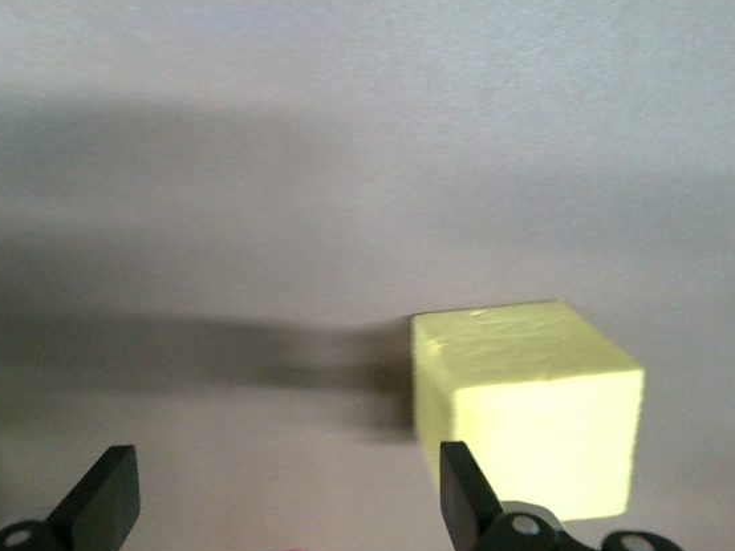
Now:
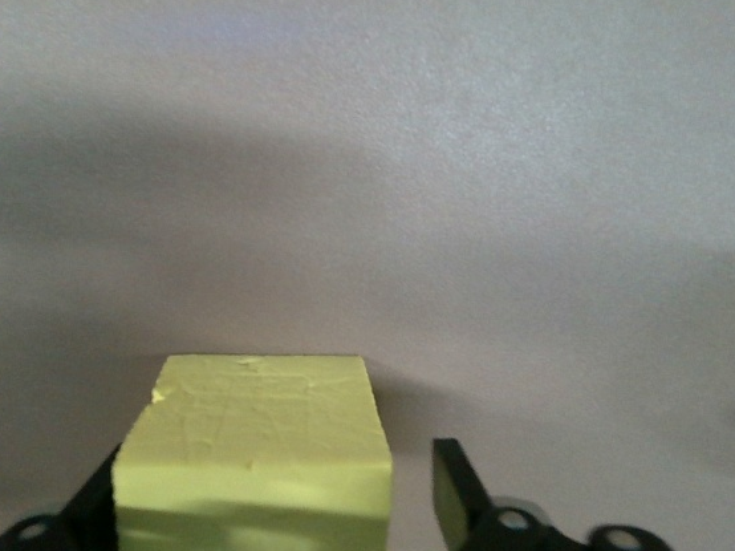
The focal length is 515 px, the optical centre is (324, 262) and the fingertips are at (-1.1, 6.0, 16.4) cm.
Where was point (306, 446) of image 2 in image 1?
[574, 365]
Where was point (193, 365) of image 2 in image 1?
[439, 320]
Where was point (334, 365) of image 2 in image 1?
[544, 309]
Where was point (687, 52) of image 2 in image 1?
out of view
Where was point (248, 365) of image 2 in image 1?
[479, 316]
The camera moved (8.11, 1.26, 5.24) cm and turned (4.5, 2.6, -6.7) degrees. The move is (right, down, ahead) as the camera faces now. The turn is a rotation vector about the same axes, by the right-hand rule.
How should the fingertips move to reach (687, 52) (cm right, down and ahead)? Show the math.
In image 1: out of view, so can't triangulate
Estimated depth ~ 14.9 cm
Right of the camera ~ 10.7 cm
Down from the camera ~ -6.2 cm
From the fingertips = (right, down, depth) - fingertips = (10.7, -6.2, 14.9) - (-1.1, 6.0, 16.4) = (11.8, -12.2, -1.5) cm
Between the fingers? no
